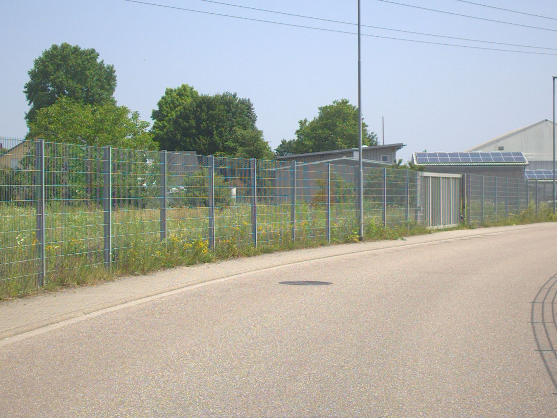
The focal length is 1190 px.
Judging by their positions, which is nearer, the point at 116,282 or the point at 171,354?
the point at 171,354

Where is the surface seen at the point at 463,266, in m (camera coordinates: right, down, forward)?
(3.62, 1.12, 23.32)

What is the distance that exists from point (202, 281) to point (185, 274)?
107cm

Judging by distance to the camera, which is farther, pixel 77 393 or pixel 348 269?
pixel 348 269

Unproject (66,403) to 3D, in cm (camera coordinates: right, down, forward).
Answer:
(-147, 134, 827)

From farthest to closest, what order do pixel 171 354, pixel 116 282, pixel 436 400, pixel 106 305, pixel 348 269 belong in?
pixel 348 269
pixel 116 282
pixel 106 305
pixel 171 354
pixel 436 400

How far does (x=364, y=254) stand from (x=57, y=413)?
19.2 meters

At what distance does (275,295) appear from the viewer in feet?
54.5

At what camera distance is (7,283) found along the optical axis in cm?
1522

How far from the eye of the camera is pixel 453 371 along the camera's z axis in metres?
10.0

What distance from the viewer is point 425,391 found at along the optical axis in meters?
9.07

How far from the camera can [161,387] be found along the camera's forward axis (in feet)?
29.7

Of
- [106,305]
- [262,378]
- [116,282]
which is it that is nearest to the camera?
[262,378]

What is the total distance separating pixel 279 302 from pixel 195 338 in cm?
376

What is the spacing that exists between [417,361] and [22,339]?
3.90 metres

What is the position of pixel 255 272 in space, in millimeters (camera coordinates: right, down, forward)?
(-404, 1093, 20641)

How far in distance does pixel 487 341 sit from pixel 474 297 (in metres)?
4.77

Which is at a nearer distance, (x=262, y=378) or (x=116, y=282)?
(x=262, y=378)

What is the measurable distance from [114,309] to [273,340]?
11.1 feet

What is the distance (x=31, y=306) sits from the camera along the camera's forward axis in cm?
1436

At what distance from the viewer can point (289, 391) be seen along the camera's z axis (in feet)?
29.5

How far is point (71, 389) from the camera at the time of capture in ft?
29.0

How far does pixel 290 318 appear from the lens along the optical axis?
1388cm
